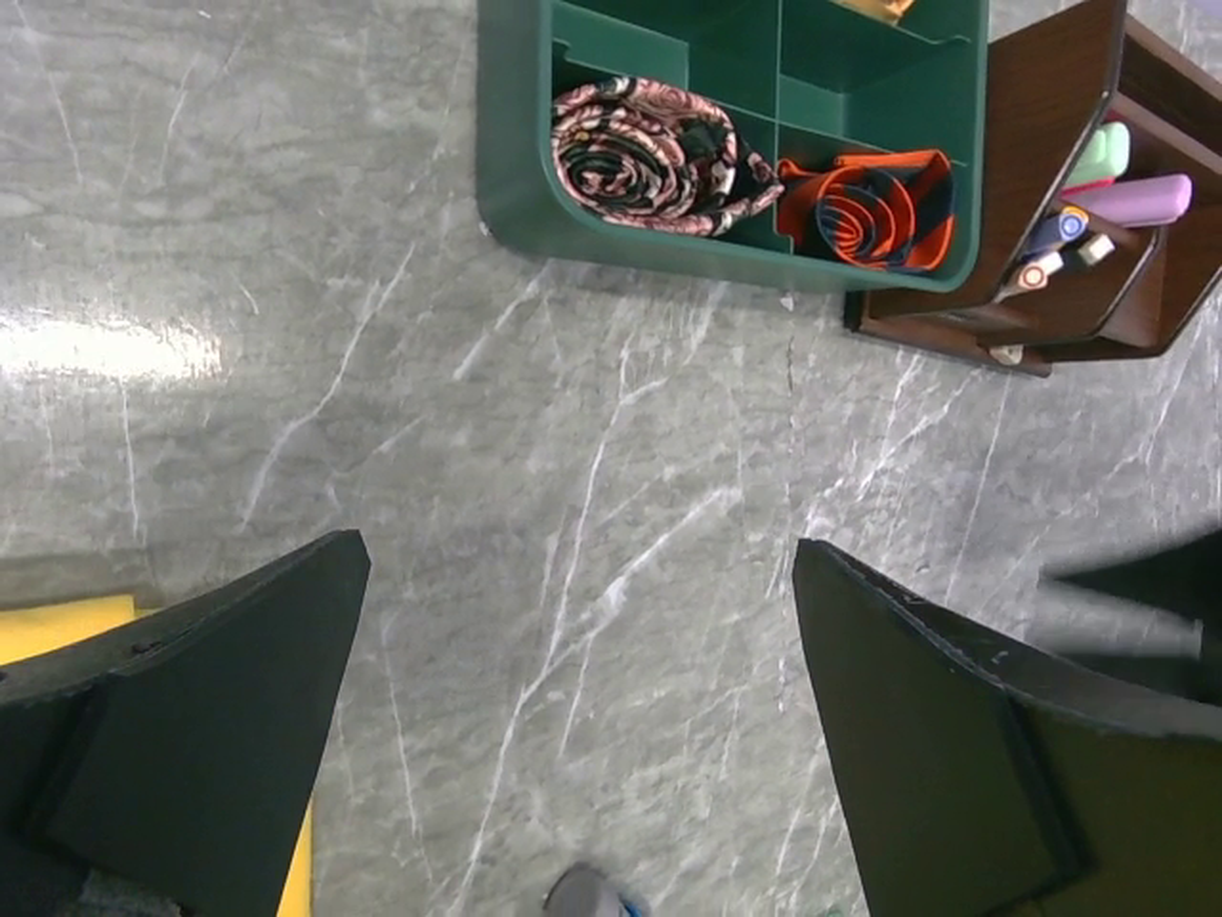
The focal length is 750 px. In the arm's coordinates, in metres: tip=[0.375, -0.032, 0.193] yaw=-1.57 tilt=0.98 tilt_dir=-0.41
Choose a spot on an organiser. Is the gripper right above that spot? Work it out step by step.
Organiser: pixel (816, 81)
Spot straight below the gripper: (369, 499)
Error right in the picture ≈ 0.233 m
Error up in the picture ≈ 0.226 m
Picture right, in the arm's axes = (cos(yaw), sin(yaw)) = (cos(-1.57), sin(-1.57)) = (0.001, -1.000)
Picture up, in the arm's axes = (-sin(yaw), cos(yaw)) = (1.000, 0.001)
Move = error right * picture right + error up * picture up = 0.233 * (0.001, -1.000) + 0.226 * (1.000, 0.001) = (0.226, -0.233) m
Goal = tip + move = (0.375, -0.032) + (0.226, -0.233) = (0.601, -0.265) m
Length of the move = sqrt(0.226^2 + (-0.233)^2) = 0.325 m
Lined up (within 0.02 m)? 0.325 >= 0.02, so no
